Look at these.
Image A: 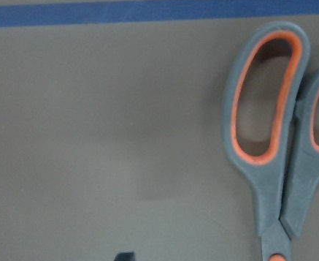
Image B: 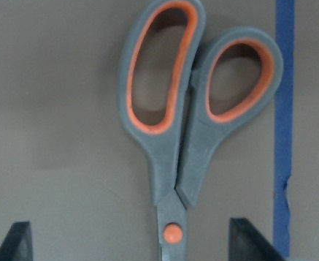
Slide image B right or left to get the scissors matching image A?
Right.
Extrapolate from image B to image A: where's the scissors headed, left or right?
Right.
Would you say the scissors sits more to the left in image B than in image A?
Yes.
